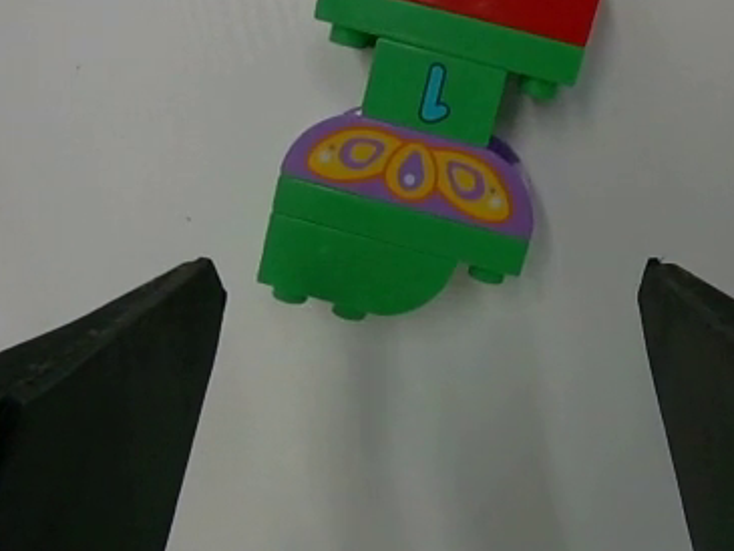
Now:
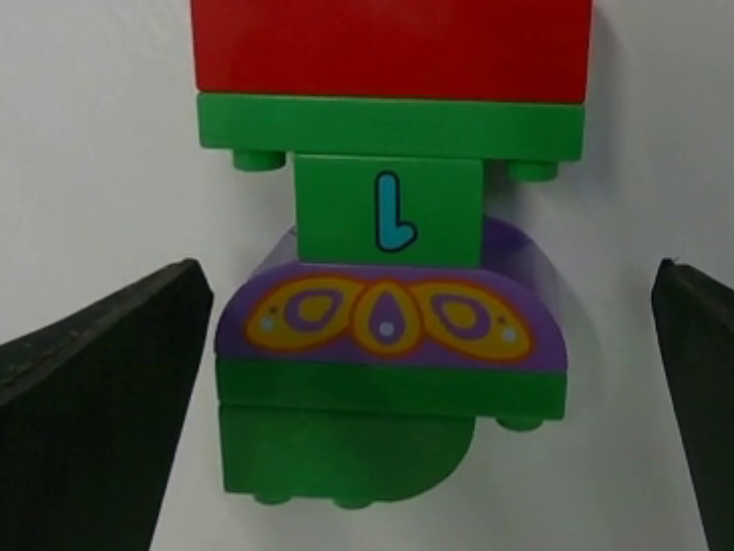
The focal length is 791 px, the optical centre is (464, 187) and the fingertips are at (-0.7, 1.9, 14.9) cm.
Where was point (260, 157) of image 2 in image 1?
[353, 36]
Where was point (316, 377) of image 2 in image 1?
[349, 204]
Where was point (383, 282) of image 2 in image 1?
[416, 143]
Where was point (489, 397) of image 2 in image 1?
[470, 246]
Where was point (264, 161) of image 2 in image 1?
[355, 40]
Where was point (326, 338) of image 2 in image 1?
[364, 177]
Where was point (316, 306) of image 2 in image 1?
[363, 151]
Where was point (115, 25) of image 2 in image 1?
out of view
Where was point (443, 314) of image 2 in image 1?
[452, 176]
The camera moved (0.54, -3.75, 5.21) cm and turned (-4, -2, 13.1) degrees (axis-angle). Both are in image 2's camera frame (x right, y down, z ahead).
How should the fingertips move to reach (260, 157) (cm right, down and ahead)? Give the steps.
Match in image 1: (353, 36)
Lens distortion: small
Corrected for the turn = (353, 36) rotated by (4, 2, -13.1) degrees = (341, 6)
Parallax in y = 6 - 157 = -151 px
Pixels from centre = 6 - 187 = -181 px
Depth = (focal length · move down - pixels from centre · move ahead) / parallax = (791 · (-3.75) - (-181) · 5.21) / (-151) = (-2966.25 - (-943.01)) / (-151) = -2023.24 / (-151) = 13.4 cm
Right of the camera = (x - centre x) · depth / focal length = (260 - 464) · 13.4 / 791 = -3.5 cm
Down from the camera = (y - centre y) · depth / focal length = (157 - 187) · 13.4 / 791 = -0.5 cm
Offset = (right, down, depth) - fingertips = (-3.5, -0.5, 13.4) - (-0.7, 1.9, 14.9) = (-2.8, -2.4, -1.5) cm
Between the fingers? no
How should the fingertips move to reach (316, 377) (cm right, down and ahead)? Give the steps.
Match in image 1: (349, 204)
Lens distortion: small
Corrected for the turn = (349, 204) rotated by (4, 2, -13.1) degrees = (377, 172)
Parallax in y = 172 - 377 = -205 px
Pixels from centre = 172 - 187 = -15 px
Depth = (focal length · move down - pixels from centre · move ahead) / parallax = (791 · (-3.75) - (-15) · 5.21) / (-205) = (-2966.25 - (-78.15)) / (-205) = -2888.1 / (-205) = 14.1 cm
Right of the camera = (x - centre x) · depth / focal length = (316 - 464) · 14.1 / 791 = -2.6 cm
Down from the camera = (y - centre y) · depth / focal length = (377 - 187) · 14.1 / 791 = 3.4 cm
Offset = (right, down, depth) - fingertips = (-2.6, 3.4, 14.1) - (-0.7, 1.9, 14.9) = (-1.9, 1.5, -0.8) cm
Between the fingers? yes
